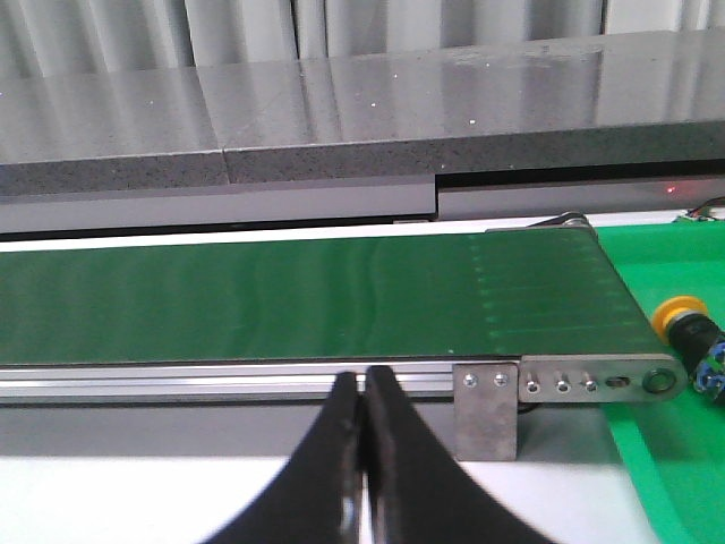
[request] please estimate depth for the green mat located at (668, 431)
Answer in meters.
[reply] 0.314m
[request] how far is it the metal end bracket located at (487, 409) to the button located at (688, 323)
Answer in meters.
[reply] 0.153m
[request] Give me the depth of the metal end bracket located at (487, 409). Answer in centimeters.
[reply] 29.8cm
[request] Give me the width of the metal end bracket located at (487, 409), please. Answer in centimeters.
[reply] 3.3cm
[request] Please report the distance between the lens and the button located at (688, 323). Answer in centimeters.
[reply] 35.2cm
